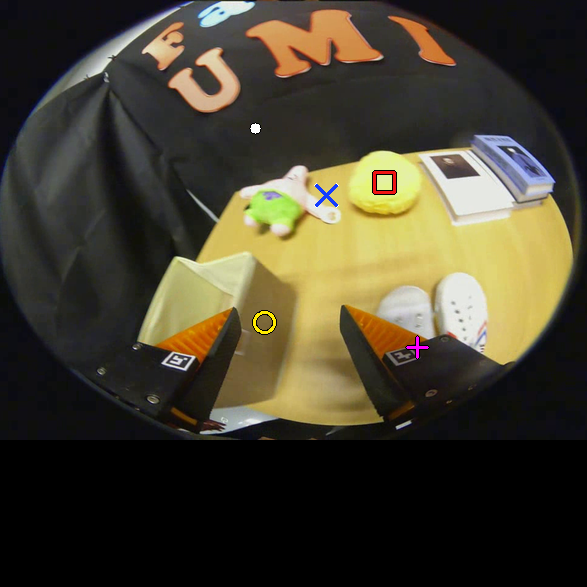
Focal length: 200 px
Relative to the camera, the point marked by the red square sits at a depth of 0.37 metres.
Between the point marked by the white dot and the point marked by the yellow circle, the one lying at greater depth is the point marked by the white dot.
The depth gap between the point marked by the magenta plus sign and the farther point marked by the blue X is 0.51 metres.
